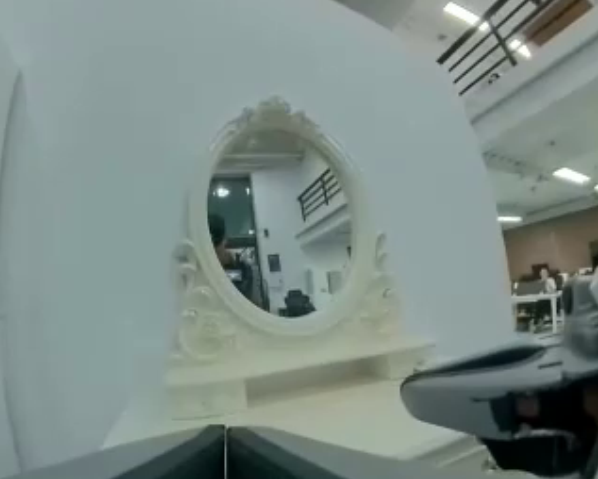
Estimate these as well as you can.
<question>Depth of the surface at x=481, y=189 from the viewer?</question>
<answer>Roughly 124.5 centimeters.</answer>
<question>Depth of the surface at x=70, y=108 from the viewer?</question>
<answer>Roughly 67.4 centimeters.</answer>
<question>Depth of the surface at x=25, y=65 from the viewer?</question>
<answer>Roughly 64.5 centimeters.</answer>
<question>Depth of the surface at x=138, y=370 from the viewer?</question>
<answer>Roughly 58.4 centimeters.</answer>
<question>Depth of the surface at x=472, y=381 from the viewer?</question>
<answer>Roughly 13.6 centimeters.</answer>
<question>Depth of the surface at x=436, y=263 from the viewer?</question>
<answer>Roughly 101.8 centimeters.</answer>
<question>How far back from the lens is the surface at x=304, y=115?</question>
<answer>Roughly 88.6 centimeters.</answer>
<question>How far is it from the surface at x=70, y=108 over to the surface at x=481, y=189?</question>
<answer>Roughly 159.6 centimeters.</answer>
